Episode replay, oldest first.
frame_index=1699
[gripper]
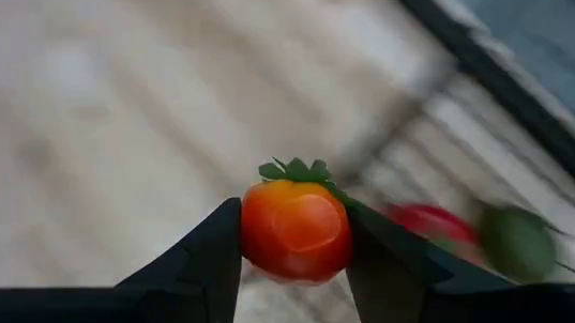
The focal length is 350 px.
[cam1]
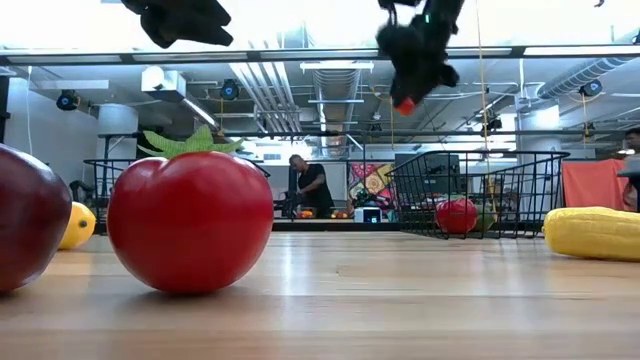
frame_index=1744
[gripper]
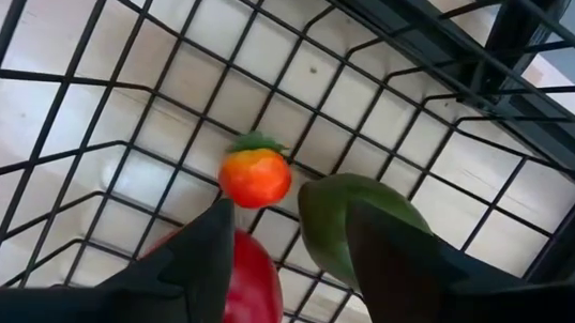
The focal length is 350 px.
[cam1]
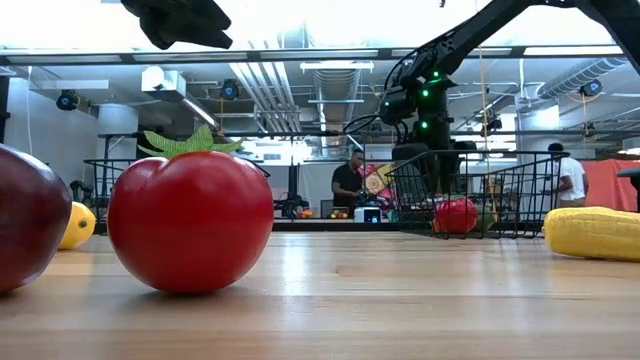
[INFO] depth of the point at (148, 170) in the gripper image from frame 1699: 30.8 centimeters
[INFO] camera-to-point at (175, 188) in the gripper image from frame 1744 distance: 17.7 centimeters
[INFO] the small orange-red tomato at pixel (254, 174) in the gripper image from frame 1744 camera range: 15.4 centimeters
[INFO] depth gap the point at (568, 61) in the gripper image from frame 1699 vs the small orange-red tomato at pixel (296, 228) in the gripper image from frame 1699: 23.8 centimeters
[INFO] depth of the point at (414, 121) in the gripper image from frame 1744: 19.6 centimeters
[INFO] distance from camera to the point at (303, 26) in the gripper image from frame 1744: 17.1 centimeters
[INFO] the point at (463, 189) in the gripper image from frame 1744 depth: 21.4 centimeters
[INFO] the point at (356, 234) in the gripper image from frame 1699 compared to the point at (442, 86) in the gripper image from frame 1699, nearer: the point at (356, 234) in the gripper image from frame 1699
